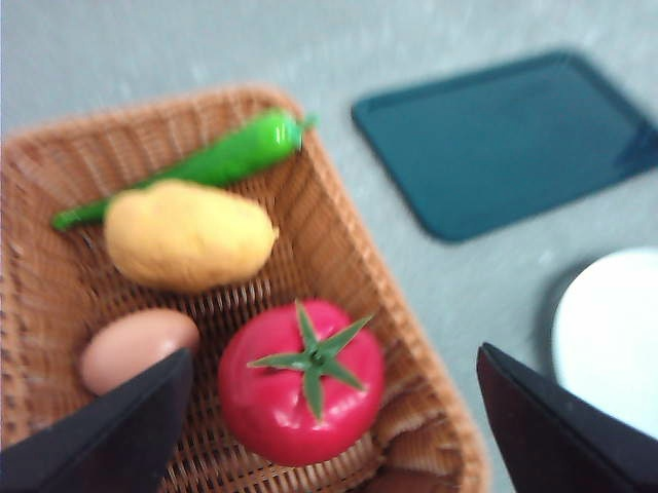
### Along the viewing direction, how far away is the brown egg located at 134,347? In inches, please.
The camera is 9.4in from the brown egg located at 134,347.

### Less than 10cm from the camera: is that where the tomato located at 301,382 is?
no

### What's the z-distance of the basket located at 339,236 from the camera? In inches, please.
It's 10.9in away.

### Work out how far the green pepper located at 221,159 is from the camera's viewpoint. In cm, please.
Close to 30.1cm.

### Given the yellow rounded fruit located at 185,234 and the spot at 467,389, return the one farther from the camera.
the spot at 467,389

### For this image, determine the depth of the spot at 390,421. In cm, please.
It's roughly 25.7cm from the lens.

